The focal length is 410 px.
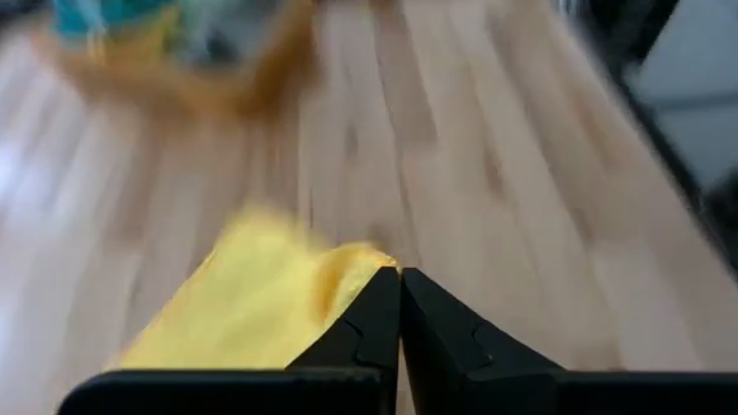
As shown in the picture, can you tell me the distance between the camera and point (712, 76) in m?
0.38

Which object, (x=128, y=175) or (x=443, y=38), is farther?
(x=443, y=38)

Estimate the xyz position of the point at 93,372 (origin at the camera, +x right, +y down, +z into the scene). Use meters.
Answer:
(-0.199, 0.119, 0.290)

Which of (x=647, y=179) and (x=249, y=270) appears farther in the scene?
(x=647, y=179)

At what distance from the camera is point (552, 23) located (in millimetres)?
513

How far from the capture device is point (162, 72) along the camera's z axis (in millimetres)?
391

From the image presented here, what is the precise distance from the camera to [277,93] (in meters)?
0.45

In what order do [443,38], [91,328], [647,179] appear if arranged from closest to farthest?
[91,328] → [647,179] → [443,38]

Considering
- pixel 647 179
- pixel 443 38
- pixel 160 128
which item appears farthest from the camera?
pixel 443 38

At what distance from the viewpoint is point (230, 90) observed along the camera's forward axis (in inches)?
14.78

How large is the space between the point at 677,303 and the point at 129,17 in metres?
0.54

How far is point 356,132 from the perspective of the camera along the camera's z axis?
1.373 feet

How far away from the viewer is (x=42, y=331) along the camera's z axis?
0.31m

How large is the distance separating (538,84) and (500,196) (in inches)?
6.47

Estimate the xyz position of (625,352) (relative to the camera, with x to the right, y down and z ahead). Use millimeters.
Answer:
(179, 101, 282)

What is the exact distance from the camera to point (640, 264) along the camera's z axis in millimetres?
314

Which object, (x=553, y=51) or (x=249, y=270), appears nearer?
(x=249, y=270)

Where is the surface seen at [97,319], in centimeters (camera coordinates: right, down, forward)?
(-21.2, 8.7, 31.4)

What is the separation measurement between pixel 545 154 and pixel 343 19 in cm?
32.4

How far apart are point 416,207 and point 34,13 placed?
0.60m

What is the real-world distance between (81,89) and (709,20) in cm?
64.4

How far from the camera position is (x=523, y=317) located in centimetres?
29.6

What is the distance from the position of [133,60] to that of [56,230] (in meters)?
0.18
